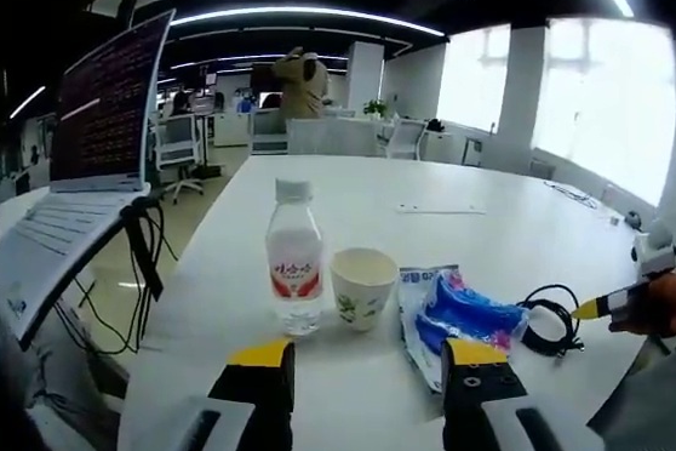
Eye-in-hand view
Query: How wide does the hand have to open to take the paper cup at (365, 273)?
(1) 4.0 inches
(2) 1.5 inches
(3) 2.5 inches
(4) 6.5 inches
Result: (3) 2.5 inches
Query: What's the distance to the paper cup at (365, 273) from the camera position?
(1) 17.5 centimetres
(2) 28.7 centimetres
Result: (2) 28.7 centimetres
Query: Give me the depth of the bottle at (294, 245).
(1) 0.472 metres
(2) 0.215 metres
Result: (2) 0.215 metres
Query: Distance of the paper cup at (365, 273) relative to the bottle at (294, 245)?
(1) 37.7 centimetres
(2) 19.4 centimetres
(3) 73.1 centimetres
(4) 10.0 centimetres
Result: (4) 10.0 centimetres
